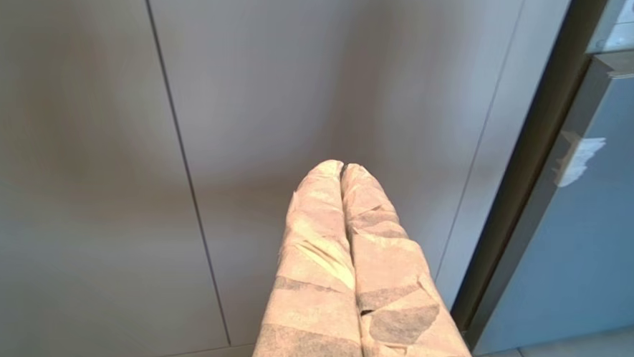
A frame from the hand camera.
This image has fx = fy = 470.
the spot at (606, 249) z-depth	93 centimetres
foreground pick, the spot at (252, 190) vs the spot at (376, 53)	the spot at (376, 53)
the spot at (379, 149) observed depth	73 centimetres
